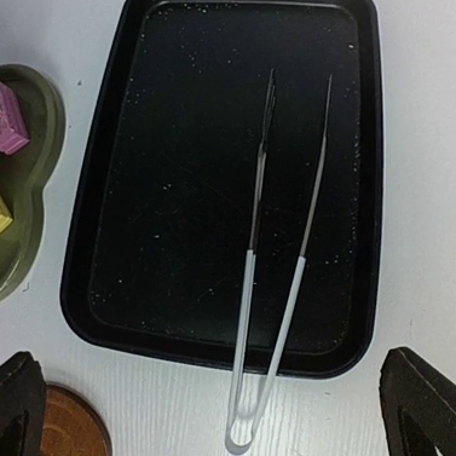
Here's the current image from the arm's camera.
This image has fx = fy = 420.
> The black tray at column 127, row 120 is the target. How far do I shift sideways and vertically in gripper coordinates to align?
Left 7.5 cm, down 3.6 cm
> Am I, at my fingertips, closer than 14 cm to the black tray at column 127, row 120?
No
